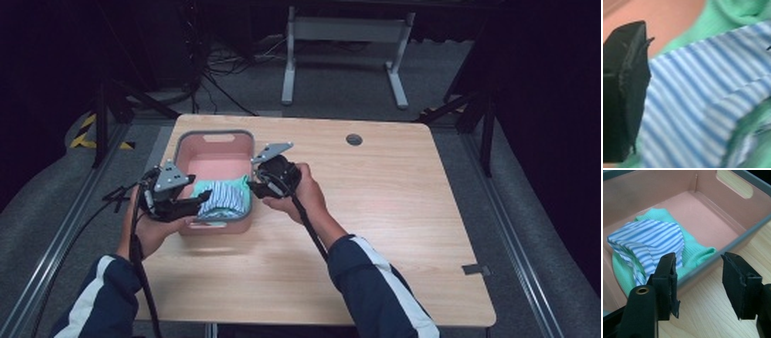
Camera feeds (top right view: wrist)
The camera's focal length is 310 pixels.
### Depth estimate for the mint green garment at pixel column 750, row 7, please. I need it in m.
0.224

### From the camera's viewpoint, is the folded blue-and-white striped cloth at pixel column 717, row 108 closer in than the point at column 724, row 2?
yes

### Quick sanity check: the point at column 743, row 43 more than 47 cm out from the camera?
no

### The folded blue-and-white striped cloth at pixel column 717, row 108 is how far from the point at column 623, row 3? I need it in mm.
168

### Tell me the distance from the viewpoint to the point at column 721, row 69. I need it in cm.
21.5

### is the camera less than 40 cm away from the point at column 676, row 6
yes

